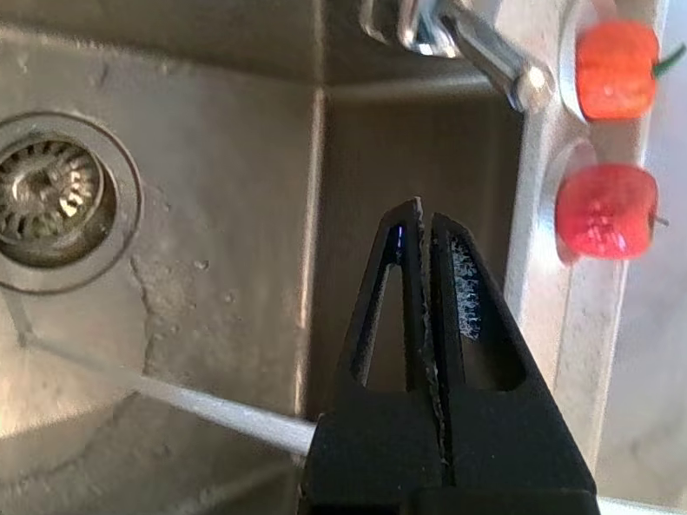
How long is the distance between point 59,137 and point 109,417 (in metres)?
0.201

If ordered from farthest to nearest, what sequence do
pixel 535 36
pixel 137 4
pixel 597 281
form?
1. pixel 597 281
2. pixel 535 36
3. pixel 137 4

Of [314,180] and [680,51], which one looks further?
[314,180]

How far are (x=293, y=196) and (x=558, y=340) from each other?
27.9cm

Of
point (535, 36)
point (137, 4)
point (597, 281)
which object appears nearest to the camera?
point (137, 4)

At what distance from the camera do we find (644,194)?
0.425 m

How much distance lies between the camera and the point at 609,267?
501 mm

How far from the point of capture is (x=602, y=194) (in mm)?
435

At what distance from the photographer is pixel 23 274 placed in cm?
37.9

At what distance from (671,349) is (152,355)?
43.3 centimetres

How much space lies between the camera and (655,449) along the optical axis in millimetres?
494

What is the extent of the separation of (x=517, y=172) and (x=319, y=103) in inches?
8.13

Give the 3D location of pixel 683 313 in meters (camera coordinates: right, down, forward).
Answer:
(0.290, 0.048, 0.473)

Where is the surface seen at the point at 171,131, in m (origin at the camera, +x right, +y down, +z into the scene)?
(-0.134, -0.098, 0.446)

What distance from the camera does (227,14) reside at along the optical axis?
0.311 metres

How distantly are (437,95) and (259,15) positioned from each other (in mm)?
213

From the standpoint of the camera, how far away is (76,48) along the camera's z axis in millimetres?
383

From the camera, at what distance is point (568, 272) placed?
505 millimetres

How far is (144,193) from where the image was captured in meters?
0.437

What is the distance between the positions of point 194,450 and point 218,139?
262mm

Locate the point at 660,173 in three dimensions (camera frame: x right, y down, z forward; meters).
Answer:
(0.273, -0.072, 0.477)

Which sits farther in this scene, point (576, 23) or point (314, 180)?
point (314, 180)
